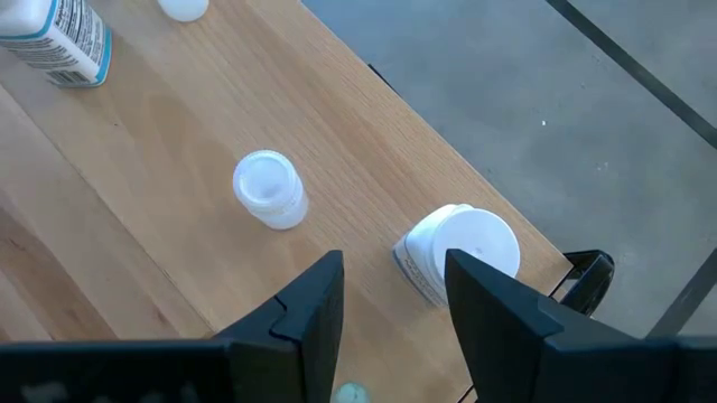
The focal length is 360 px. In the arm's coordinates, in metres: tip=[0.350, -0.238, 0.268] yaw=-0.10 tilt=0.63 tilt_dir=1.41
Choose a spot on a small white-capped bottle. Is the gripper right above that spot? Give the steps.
Small white-capped bottle: pixel (270, 194)
Going straight down, the gripper lands at: (373, 284)
Error right in the image ≈ -0.055 m
Error up in the image ≈ 0.041 m
Image right, in the arm's axes = (cos(yaw), sin(yaw)) = (cos(-0.10), sin(-0.10)) = (0.995, -0.100)
Image up, in the arm's axes = (-sin(yaw), cos(yaw)) = (0.100, 0.995)
Move = error right × image right + error up × image up = -0.055 × (0.995, -0.100) + 0.041 × (0.100, 0.995) = (-0.051, 0.046) m
New position = tip + move = (0.350, -0.238) + (-0.051, 0.046) = (0.299, -0.192) m
Length of the move = √((-0.051)² + 0.046²) = 0.069 m
Lined up (within 0.02 m)? 0.069 ≥ 0.02, so no
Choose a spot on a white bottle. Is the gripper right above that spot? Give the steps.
White bottle: pixel (56, 34)
Going straight down, the gripper lands at: (373, 284)
Error right in the image ≈ -0.183 m
Error up in the image ≈ 0.135 m
Image right, in the arm's axes = (cos(yaw), sin(yaw)) = (cos(-0.10), sin(-0.10)) = (0.995, -0.100)
Image up, in the arm's axes = (-sin(yaw), cos(yaw)) = (0.100, 0.995)
Move = error right × image right + error up × image up = -0.183 × (0.995, -0.100) + 0.135 × (0.100, 0.995) = (-0.169, 0.153) m
New position = tip + move = (0.350, -0.238) + (-0.169, 0.153) = (0.181, -0.085) m
Length of the move = √((-0.169)² + 0.153²) = 0.228 m
Lined up (within 0.02 m)? 0.228 ≥ 0.02, so no
